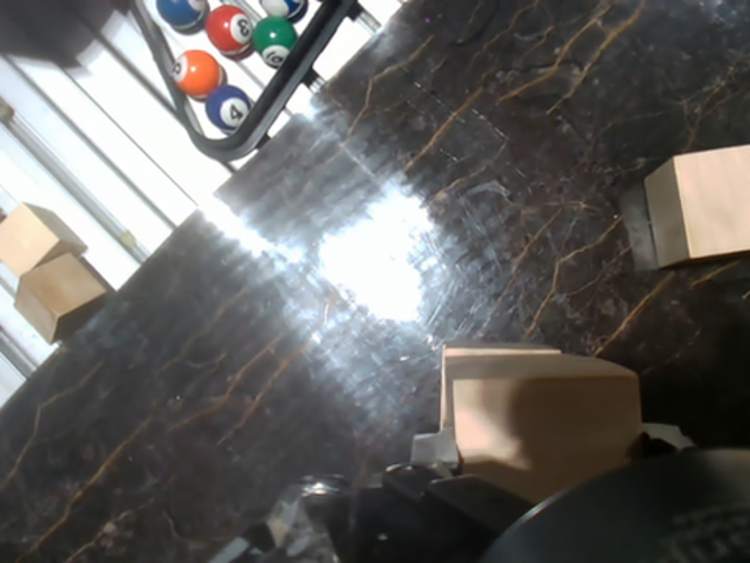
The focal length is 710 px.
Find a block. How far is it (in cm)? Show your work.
Pixel: (714, 188)
Edge pixels: (707, 152), (725, 254)
Size in pixels = sqrt((725 - 707)^2 + (254 - 152)^2) = 104 px
True size ≈ 5.0 cm
Depth = focal length * true size / size in pixels = 710 * 5.0 / 104 = 34.1 cm
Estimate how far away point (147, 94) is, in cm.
40.6
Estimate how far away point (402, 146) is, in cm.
39.6
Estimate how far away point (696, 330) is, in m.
0.39
